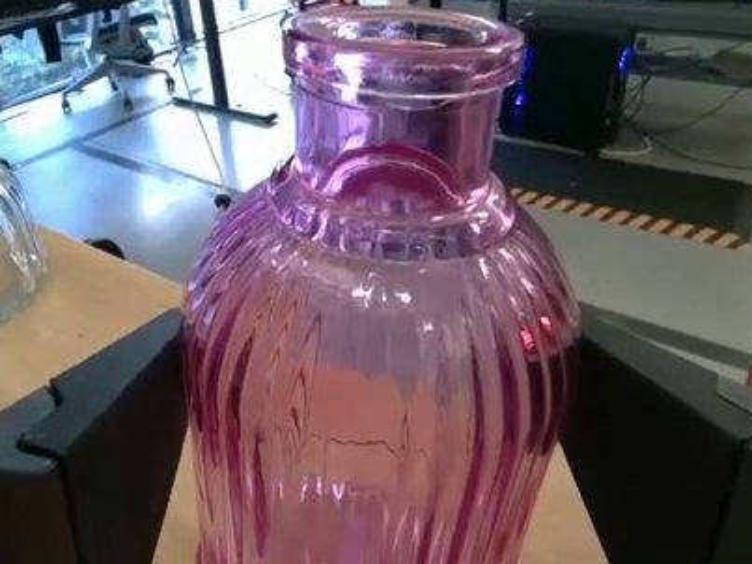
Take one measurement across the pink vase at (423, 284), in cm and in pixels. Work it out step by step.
Physical size ~ 5.9 cm
Edge pixels: (187, 284), (570, 284)
Apparent size = 570 - 187 = 383 px
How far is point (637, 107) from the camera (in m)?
2.832
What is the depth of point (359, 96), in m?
0.078
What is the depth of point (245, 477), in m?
0.090
